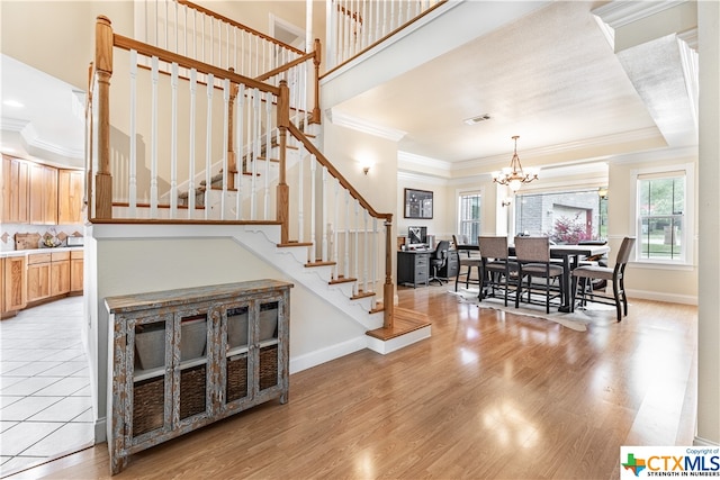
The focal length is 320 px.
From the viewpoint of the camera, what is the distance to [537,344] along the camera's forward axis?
3348 mm

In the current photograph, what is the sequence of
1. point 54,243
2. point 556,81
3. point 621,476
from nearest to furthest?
1. point 621,476
2. point 556,81
3. point 54,243

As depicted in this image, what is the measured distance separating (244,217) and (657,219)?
668 cm

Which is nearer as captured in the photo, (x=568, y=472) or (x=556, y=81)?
(x=568, y=472)

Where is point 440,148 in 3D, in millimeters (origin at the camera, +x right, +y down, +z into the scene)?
(1562, -1769, 6305)

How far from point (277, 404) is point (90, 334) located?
159 cm

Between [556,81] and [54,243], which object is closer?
[556,81]

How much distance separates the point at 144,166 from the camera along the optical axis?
12.7ft

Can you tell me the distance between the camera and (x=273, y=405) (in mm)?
2188

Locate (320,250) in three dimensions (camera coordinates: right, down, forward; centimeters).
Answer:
(-50, 13, 410)

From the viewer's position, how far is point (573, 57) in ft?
9.57

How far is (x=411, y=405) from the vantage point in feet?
7.18

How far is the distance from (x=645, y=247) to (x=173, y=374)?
719 centimetres

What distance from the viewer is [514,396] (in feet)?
7.58

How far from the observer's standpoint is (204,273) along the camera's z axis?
2.19 meters

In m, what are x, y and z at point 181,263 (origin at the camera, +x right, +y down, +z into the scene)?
(-1.15, 0.15, 2.10)

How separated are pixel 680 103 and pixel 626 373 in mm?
2938

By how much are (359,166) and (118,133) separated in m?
2.89

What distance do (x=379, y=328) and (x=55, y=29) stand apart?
14.4ft

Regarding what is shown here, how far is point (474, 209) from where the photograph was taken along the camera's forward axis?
8.09m

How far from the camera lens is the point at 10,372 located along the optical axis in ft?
8.79

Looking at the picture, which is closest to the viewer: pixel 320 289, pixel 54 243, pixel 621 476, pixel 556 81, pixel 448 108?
pixel 621 476

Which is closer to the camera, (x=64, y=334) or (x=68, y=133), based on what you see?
(x=64, y=334)
